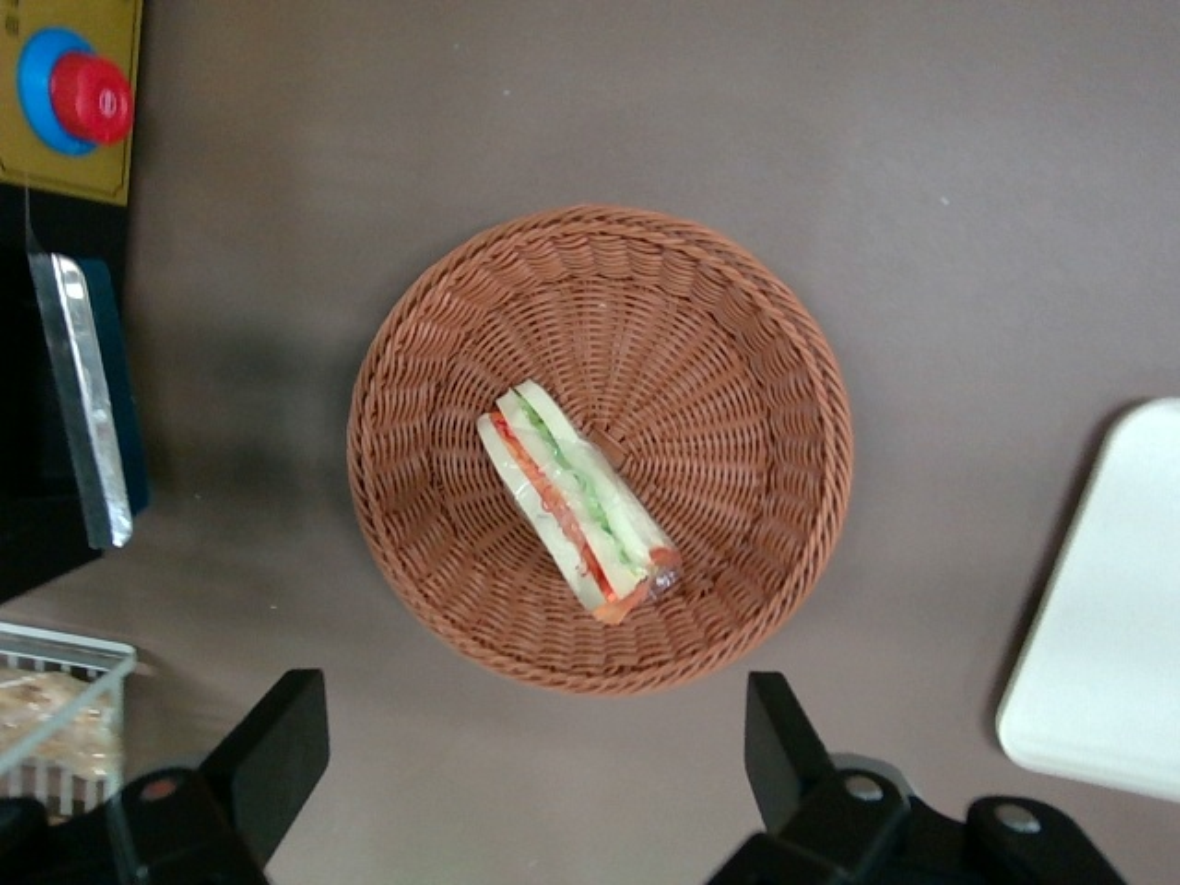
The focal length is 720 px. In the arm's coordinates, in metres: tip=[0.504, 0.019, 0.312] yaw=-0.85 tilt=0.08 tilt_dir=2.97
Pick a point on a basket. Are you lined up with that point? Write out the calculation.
Basket: at (775, 332)
Where the gripper would land: (598, 450)
Offset right in the image ≈ 0.098 m
Offset up in the image ≈ 0.064 m
Image right, in the arm's axes = (cos(yaw), sin(yaw)) = (cos(-0.85), sin(-0.85)) = (0.660, -0.751)
Image up, in the arm's axes = (-sin(yaw), cos(yaw)) = (0.751, 0.660)
Move = offset right · image right + offset up · image up = 0.098 · (0.660, -0.751) + 0.064 · (0.751, 0.660) = (0.113, -0.031) m
Goal = tip + move = (0.504, 0.019) + (0.113, -0.031) = (0.617, -0.012) m
Length of the move = √(0.113² + (-0.031)²) = 0.117 m
Lined up (within 0.02 m)? 0.117 ≥ 0.02, so no
